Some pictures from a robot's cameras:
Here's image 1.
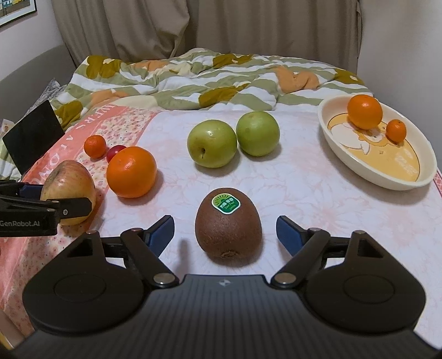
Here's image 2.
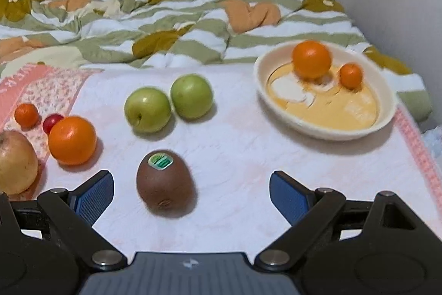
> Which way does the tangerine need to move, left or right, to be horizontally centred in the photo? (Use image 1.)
Right
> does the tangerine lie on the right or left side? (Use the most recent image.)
Right
